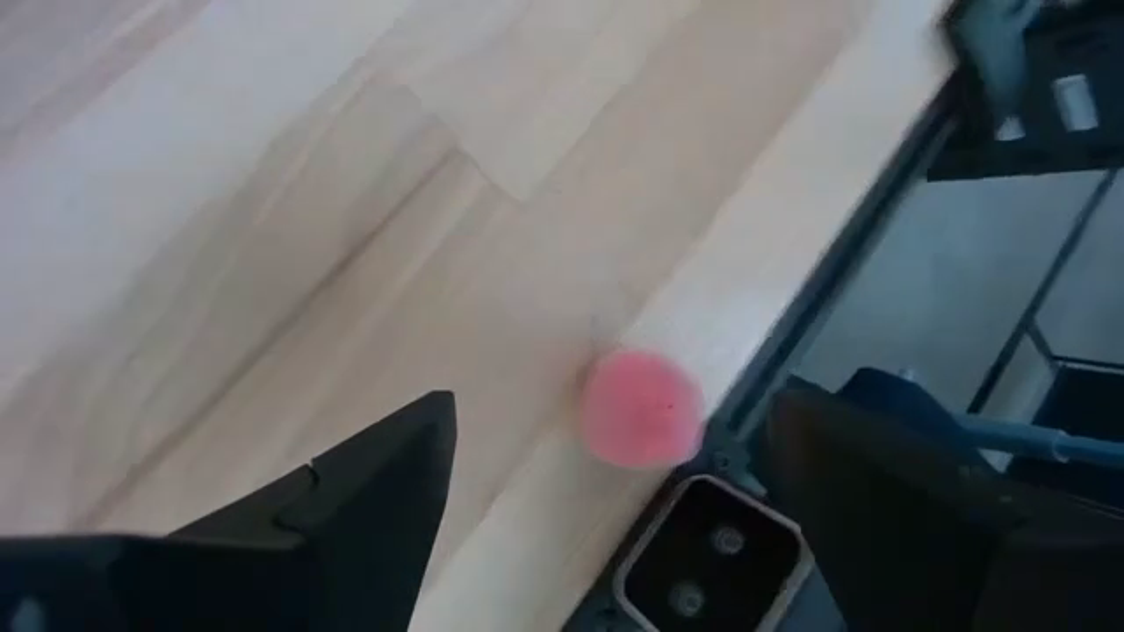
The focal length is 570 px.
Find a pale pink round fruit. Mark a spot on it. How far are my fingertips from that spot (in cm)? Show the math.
Where the fingertips would meet: at (619, 421), depth ≈ 11.0 cm
Pale pink round fruit: at (641, 397), depth ≈ 14.1 cm
Ahead = object depth − fingertip depth = 14.1 − 11.0 = 3.1 cm
Right of the fingertips ≈ 0.8 cm
Down from the fingertips ≈ 0.0 cm
Total distance = √(ahead² + right² + down²) = √(3.1² + 0.8² + 0.0²) = 3.2 cm
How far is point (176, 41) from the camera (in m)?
0.10
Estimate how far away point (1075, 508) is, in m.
0.06
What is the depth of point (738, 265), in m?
0.18
